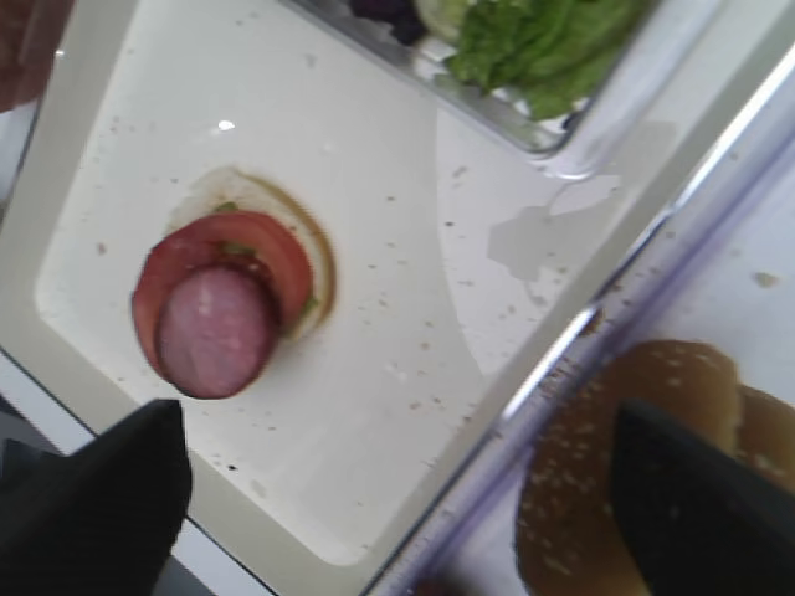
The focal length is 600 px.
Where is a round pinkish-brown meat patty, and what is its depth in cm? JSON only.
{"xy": [219, 328], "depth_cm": 24.0}
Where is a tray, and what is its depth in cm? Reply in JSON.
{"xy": [569, 152], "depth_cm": 22.1}
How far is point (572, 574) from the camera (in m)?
0.155
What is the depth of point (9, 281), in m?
0.325
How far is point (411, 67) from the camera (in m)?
0.236
